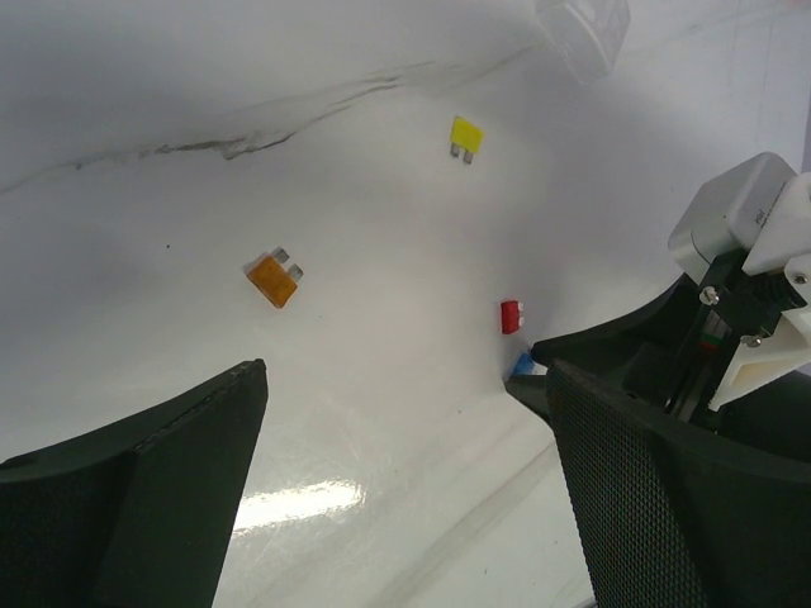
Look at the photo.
Operator: Is the yellow fuse at (465, 136) inside 10 centimeters of the manipulator's finger tips?
Options: No | Yes
Robot: No
